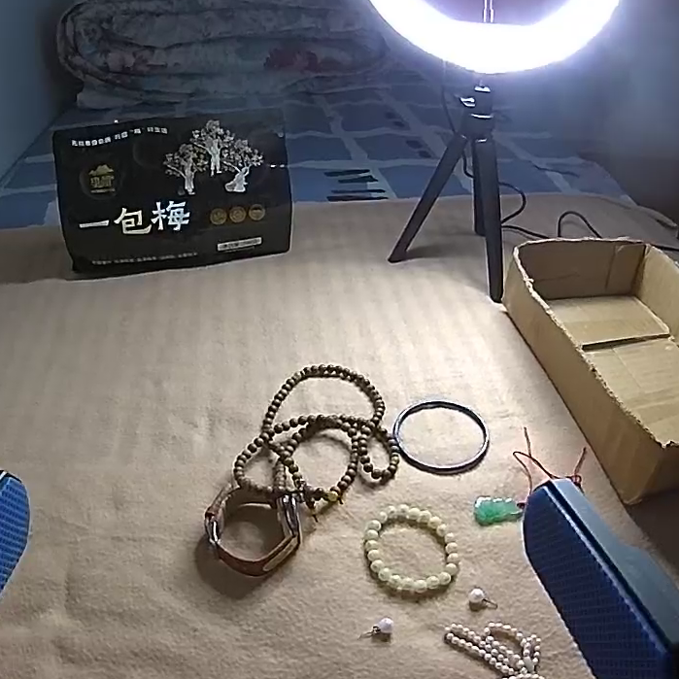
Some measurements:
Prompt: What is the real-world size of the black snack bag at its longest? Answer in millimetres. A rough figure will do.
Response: 233

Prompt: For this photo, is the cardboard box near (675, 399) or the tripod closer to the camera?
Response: cardboard box

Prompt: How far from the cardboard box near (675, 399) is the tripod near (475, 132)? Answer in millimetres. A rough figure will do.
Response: 303

